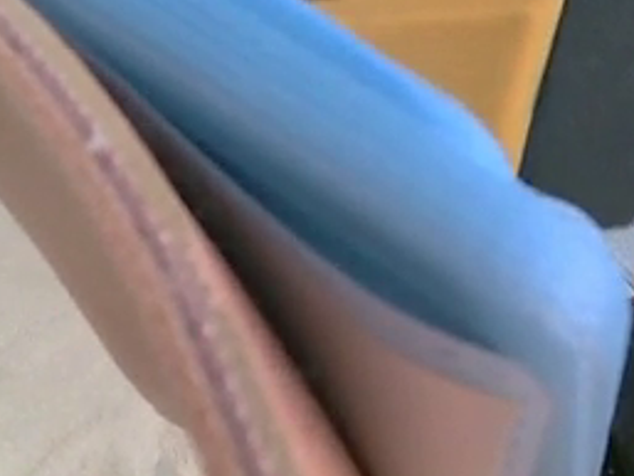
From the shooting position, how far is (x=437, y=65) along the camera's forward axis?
0.325ft

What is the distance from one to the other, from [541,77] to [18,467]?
29.8cm

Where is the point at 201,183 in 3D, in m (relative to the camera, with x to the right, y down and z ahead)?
(-0.007, -0.003, 0.061)

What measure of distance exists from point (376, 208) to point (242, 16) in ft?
0.046

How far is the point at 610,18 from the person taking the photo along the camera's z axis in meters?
0.104

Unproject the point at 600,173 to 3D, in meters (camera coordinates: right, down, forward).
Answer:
(0.038, -0.009, 0.126)

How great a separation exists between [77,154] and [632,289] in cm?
76.2

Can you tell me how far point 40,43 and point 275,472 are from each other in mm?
28

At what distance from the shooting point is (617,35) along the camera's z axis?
10.7 cm

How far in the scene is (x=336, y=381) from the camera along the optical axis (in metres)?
0.063

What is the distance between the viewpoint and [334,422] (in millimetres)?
65

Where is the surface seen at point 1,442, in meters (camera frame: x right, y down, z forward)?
(-0.111, 0.073, 0.354)

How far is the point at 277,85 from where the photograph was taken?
0.057m

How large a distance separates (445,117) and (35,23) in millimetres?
24

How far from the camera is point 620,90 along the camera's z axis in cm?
11.5

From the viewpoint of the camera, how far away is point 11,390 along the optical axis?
14.53 inches

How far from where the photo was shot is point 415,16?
0.318 feet
